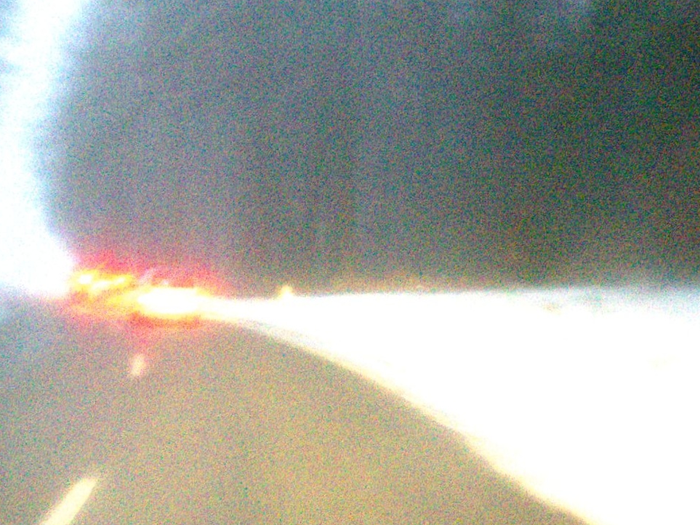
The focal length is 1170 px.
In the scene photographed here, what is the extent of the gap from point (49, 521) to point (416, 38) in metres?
20.3

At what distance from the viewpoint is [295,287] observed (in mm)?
30080

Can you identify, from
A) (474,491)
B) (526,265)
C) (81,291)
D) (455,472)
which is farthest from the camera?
(81,291)

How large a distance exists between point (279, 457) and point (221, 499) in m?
1.62

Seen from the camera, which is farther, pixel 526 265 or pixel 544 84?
pixel 526 265

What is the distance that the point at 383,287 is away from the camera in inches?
1320

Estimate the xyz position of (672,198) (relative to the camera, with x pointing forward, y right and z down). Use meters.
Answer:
(17.95, 4.90, -0.93)

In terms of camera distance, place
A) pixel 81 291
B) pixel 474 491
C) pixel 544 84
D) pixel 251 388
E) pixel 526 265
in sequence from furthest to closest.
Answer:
pixel 81 291, pixel 526 265, pixel 544 84, pixel 251 388, pixel 474 491

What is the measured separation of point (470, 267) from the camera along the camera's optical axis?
30478 millimetres

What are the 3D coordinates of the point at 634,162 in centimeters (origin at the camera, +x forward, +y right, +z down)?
(1973, 475, -160)

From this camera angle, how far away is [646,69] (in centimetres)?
1982

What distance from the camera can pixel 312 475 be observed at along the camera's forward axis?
8.27 metres

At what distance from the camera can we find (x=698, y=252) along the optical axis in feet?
55.6

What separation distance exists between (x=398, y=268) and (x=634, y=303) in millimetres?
17843

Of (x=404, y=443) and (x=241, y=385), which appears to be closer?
(x=404, y=443)

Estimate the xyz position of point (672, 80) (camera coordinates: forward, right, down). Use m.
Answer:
(19.02, 5.19, -2.80)

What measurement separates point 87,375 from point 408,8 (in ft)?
42.7

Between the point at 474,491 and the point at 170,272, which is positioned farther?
the point at 170,272

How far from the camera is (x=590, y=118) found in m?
24.6

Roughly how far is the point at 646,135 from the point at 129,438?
38.9 ft

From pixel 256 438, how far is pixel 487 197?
60.9 ft

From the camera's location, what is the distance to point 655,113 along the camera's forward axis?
18.9 metres

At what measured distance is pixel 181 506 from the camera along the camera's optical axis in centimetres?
718
